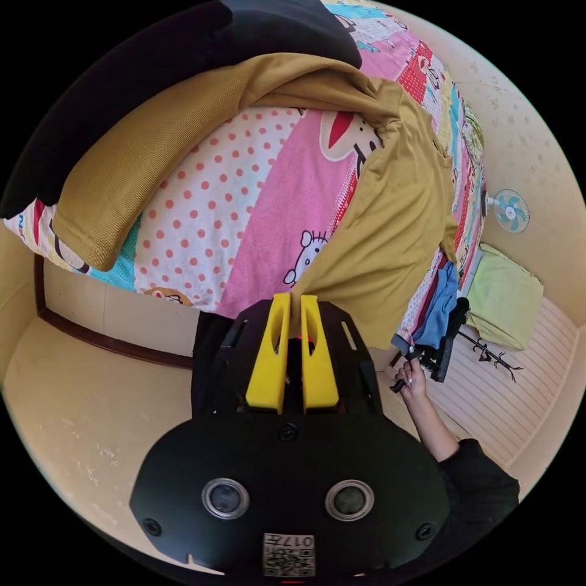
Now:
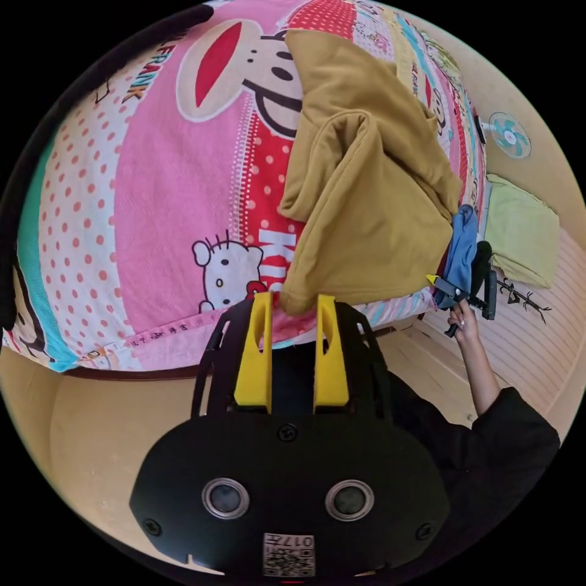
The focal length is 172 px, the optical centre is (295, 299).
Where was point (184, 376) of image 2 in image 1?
[164, 360]
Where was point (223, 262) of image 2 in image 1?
[316, 249]
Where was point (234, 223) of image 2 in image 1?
[330, 229]
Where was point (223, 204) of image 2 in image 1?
[328, 216]
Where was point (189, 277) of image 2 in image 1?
[292, 249]
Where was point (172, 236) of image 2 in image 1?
[295, 220]
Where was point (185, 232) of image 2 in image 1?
[302, 221]
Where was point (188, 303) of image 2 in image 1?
[283, 266]
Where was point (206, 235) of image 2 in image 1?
[313, 229]
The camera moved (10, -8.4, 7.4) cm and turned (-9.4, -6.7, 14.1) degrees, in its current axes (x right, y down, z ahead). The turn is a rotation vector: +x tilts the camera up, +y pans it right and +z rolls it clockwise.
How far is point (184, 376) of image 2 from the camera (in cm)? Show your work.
In image 1: (164, 360)
Lens distortion: too large to triangulate
Depth by eye ≈ 83.0 cm
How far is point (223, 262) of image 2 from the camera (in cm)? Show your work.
In image 1: (316, 249)
Lens distortion: small
Without the rotation = (316, 249) rotated by (9.4, 6.7, -14.1) degrees = (321, 209)
Parallax in x = 321 − 223 = 98 px
Pixels from centre = 321 − 295 = 26 px
Depth = (focal length × move right − pixels from centre × move ahead) ÷ parallax = (172 × 10 − 26 × 7.4) ÷ 98 = (1720 − 192.4) ÷ 98 = 1527.6 ÷ 98 = 15.6 cm
